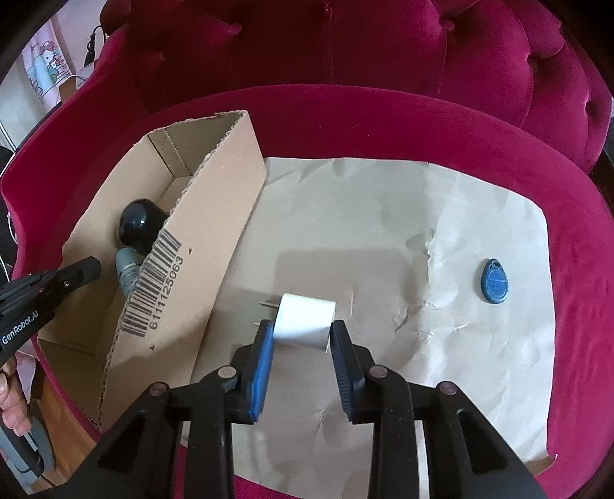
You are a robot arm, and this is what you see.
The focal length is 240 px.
pixel (256, 402) or the white plug adapter at (304, 321) nearer to camera
1) the white plug adapter at (304, 321)
2) pixel (256, 402)
Answer: 2
For this photo, is pixel (463, 353) or pixel (355, 218) closer to the camera?
1) pixel (463, 353)
2) pixel (355, 218)
Answer: 1
Camera-to-blue key fob at (494, 282) range?
1) 2.3 cm
2) 7.2 cm
3) 12.8 cm
4) 4.1 cm
Answer: 3
Check whether the distance from the camera to pixel (132, 155) exceeds 27 cm.
1) No
2) Yes
Answer: 1
Determine whether pixel (184, 198) is positioned at a distance of less than 20 cm from the camera.
1) Yes
2) No
Answer: 1
depth of pixel (441, 222)
1) 81.6 cm
2) 14.8 cm
3) 26.2 cm
4) 46.2 cm
Answer: 2
